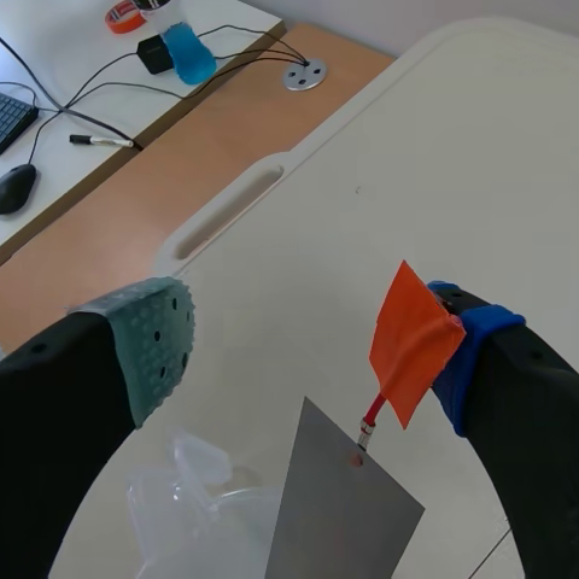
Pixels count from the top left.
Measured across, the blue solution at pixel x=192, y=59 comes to 2.3in.
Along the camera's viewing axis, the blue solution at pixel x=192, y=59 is 31.2in out.
